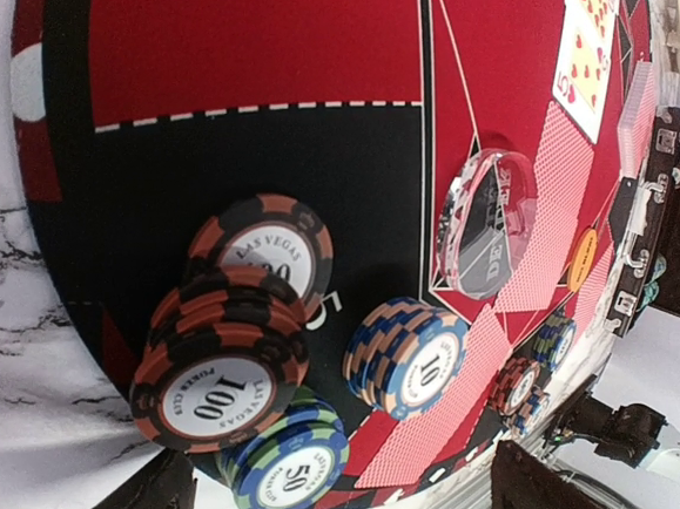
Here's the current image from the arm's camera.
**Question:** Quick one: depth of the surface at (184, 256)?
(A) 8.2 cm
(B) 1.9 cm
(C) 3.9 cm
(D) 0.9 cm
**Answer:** A

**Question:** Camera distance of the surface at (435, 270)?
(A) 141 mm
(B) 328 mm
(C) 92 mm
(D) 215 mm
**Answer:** A

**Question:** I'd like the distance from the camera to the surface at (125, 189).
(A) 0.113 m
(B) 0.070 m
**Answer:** B

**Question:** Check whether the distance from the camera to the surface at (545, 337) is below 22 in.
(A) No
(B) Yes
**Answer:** B

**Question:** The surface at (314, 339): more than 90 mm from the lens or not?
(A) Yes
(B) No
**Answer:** A

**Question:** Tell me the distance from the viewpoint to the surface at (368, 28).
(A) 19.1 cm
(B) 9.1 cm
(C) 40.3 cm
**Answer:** B

